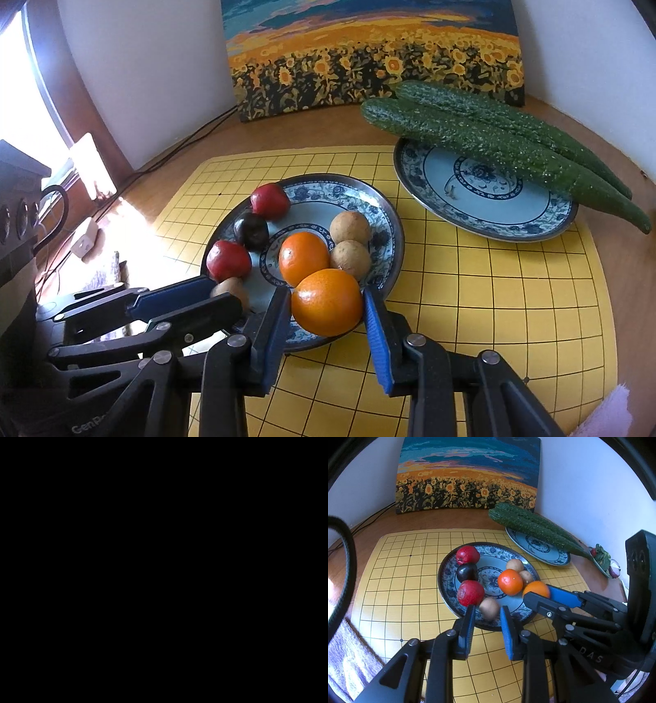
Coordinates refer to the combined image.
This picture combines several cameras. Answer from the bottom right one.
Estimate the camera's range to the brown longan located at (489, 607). 0.128 metres
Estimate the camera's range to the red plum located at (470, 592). 0.126 metres
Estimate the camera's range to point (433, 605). 0.139 metres
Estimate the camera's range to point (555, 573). 0.231 metres
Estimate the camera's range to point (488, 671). 0.105 metres
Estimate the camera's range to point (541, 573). 0.220 metres
